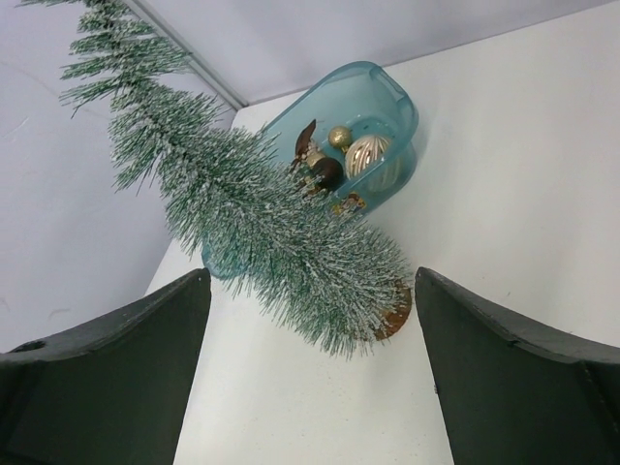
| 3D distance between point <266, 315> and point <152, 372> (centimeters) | 45.7 |
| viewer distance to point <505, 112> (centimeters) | 46.7 |
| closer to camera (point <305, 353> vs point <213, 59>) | point <305, 353> |
